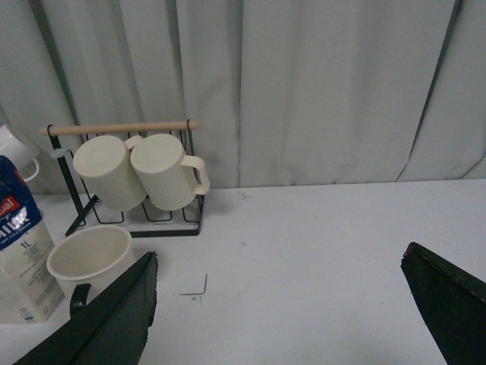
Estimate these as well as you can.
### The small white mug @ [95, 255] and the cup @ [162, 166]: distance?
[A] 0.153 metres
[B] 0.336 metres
[A]

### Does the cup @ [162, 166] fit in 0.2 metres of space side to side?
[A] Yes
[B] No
[A]

